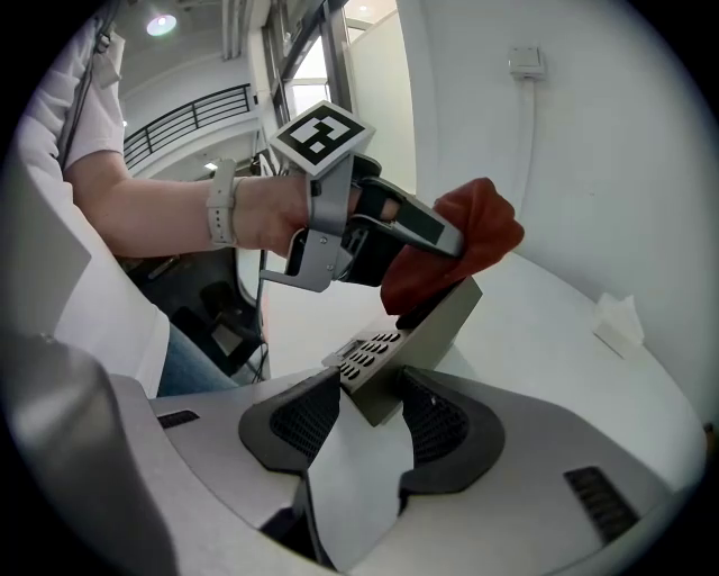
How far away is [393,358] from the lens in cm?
11.0

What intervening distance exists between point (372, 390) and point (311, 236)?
0.115 m

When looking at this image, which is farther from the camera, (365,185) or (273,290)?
(273,290)

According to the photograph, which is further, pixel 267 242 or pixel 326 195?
pixel 267 242

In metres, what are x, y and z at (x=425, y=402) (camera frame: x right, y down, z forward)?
(0.031, 0.060, 0.076)

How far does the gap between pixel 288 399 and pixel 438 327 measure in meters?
0.112

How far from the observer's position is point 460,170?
423mm

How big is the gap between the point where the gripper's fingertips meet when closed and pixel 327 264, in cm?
7.6

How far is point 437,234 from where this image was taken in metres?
0.132

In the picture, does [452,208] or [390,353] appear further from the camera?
[452,208]

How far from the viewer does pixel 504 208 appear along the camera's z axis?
12.1 cm

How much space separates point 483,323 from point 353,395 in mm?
260

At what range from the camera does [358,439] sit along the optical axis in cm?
16.1

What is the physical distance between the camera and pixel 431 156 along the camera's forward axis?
0.467m

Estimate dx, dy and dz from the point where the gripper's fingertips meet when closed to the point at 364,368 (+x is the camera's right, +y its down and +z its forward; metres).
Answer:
(0.006, 0.006, 0.009)

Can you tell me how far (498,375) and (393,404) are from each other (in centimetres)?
18.8

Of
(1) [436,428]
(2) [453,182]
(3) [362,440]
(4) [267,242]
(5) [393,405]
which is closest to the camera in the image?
(1) [436,428]

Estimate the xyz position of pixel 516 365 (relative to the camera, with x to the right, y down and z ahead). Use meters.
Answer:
(0.220, 0.114, 0.185)

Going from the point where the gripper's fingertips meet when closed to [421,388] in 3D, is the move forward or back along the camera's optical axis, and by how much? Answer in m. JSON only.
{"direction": "back", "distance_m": 0.028}

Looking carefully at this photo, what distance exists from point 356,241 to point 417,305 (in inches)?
3.31

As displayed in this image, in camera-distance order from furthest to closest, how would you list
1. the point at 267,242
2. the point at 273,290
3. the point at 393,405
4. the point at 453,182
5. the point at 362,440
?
the point at 453,182 → the point at 273,290 → the point at 362,440 → the point at 267,242 → the point at 393,405

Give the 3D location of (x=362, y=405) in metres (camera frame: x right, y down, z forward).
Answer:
(-0.002, 0.077, 0.097)

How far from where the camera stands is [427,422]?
0.072 m

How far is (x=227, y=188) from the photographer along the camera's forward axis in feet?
0.347

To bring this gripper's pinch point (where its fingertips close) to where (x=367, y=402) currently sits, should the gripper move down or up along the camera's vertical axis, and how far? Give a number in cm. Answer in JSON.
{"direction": "down", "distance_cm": 2.3}

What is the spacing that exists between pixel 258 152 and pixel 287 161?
150.68 inches

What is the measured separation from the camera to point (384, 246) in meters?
0.165
